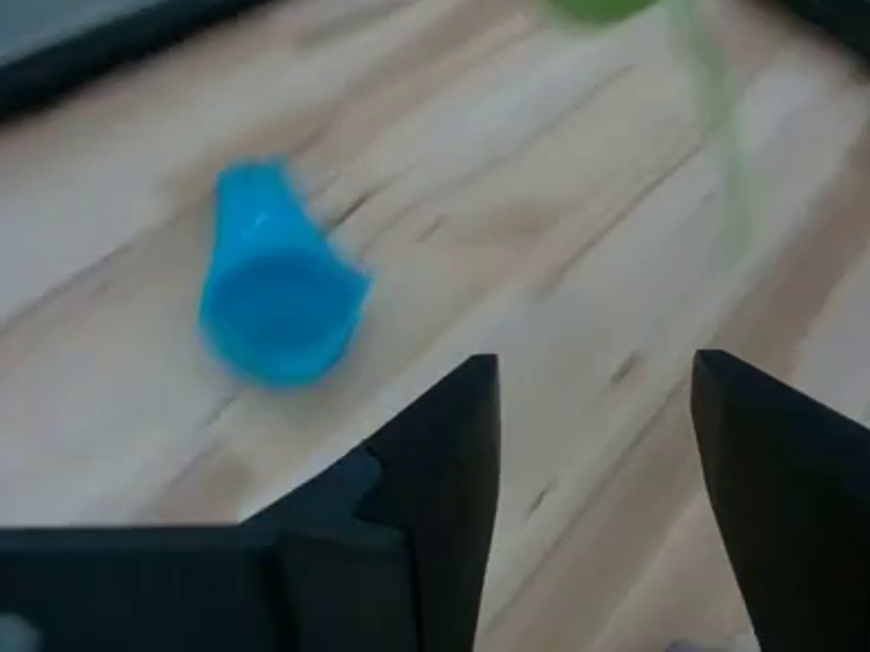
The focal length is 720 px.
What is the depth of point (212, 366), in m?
0.307
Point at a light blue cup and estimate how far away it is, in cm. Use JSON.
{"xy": [274, 285], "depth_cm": 30.9}
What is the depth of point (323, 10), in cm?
47.4
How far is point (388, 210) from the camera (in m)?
0.380
